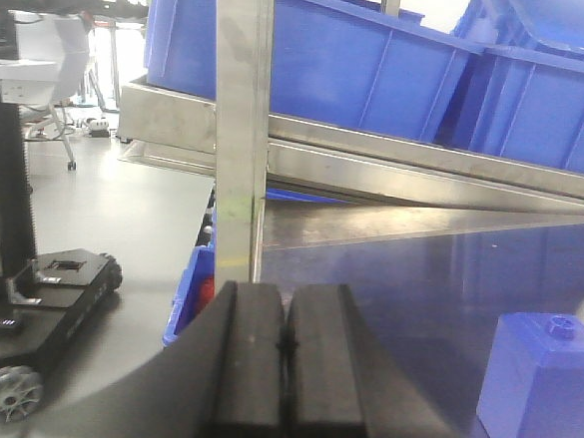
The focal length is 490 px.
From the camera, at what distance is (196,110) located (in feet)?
2.041

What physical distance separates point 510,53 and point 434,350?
46.1 cm

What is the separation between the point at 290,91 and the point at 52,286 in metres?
1.124

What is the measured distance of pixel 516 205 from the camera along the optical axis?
0.675 meters

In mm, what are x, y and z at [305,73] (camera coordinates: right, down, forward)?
(19, -202, 683)

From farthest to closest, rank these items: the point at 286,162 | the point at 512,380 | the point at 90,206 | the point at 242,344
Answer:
the point at 90,206 → the point at 286,162 → the point at 512,380 → the point at 242,344

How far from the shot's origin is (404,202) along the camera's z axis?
0.662 m

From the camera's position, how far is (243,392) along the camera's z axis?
0.260ft

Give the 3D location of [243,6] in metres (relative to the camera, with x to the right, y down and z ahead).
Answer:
(-0.053, -0.232, 0.533)

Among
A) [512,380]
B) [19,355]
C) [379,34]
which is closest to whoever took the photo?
[512,380]

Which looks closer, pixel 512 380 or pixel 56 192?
pixel 512 380

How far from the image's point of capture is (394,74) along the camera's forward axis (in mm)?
703

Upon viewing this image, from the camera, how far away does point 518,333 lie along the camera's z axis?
0.269 m

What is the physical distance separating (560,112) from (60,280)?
4.537 ft

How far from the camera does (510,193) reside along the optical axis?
0.671 meters

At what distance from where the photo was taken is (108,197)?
2.389m

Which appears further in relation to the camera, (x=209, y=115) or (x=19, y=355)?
(x=19, y=355)

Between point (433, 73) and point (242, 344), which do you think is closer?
point (242, 344)

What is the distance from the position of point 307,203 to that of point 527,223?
0.270m

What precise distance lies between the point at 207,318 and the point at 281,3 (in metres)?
0.612

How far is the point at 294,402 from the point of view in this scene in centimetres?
7.9

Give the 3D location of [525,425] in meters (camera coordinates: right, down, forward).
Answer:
(0.118, 0.105, 0.263)

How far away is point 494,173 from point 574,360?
1.563ft
